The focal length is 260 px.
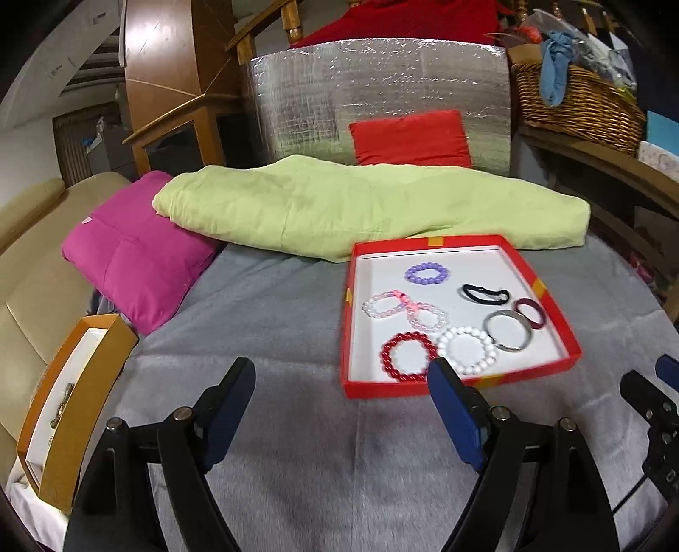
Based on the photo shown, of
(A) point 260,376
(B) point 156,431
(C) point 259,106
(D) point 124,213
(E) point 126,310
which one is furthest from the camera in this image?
(C) point 259,106

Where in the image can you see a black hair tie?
(485, 293)

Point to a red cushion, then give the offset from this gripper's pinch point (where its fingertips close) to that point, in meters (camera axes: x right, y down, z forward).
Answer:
(409, 138), offset (0.239, -0.556, 0.624)

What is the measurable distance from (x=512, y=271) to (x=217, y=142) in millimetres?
919

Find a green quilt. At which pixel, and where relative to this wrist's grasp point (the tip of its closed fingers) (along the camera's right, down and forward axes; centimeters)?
(361, 203), offset (3.9, -18.5, 29.6)

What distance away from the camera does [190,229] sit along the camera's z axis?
42.0 cm

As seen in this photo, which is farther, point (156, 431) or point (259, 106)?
point (259, 106)

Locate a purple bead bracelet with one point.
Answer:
(427, 272)

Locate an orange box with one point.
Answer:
(91, 390)

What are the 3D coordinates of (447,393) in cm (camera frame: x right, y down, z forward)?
(4.2, 3.9, 8.9)

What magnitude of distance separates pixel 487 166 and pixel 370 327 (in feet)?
2.95

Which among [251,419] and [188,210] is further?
[188,210]

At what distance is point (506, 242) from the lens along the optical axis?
36.7 cm

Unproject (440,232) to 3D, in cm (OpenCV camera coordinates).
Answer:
(17.0, -10.0, 40.7)

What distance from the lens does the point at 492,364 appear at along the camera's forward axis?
232mm

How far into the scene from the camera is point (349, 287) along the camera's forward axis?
1.097 feet

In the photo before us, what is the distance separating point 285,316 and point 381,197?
0.869 feet

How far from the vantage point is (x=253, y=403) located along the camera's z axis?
0.802 ft

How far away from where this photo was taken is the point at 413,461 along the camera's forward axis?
178 mm

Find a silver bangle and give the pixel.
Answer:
(508, 330)

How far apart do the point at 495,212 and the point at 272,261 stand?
0.42m

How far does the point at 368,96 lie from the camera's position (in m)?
0.74

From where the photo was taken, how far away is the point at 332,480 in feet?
0.57
